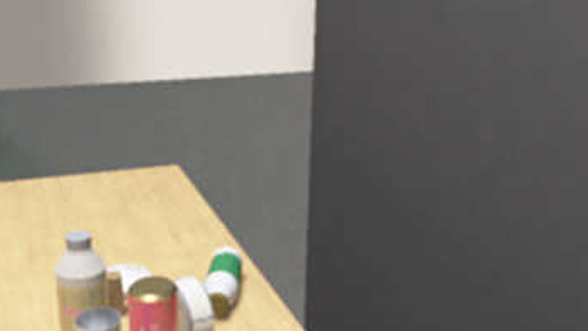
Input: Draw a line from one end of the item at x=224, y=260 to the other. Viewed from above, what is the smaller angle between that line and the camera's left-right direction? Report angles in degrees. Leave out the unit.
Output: 89
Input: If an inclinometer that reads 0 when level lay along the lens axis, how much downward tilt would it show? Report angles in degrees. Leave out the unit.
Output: 19
